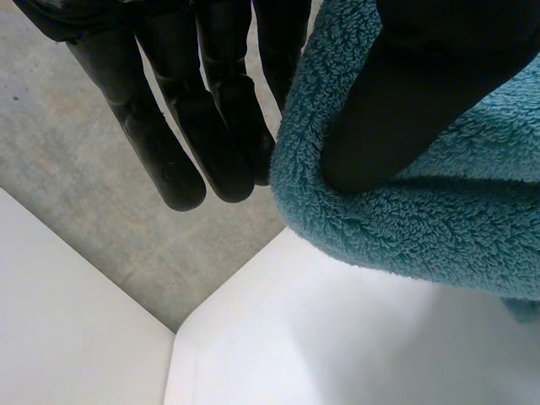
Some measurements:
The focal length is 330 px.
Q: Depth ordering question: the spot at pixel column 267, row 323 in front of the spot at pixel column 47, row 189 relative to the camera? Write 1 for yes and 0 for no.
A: 1
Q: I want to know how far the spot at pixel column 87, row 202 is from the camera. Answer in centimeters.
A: 57.6 cm
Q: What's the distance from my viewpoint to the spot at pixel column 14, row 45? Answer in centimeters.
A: 50.8 cm
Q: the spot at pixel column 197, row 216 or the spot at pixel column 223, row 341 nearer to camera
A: the spot at pixel column 223, row 341
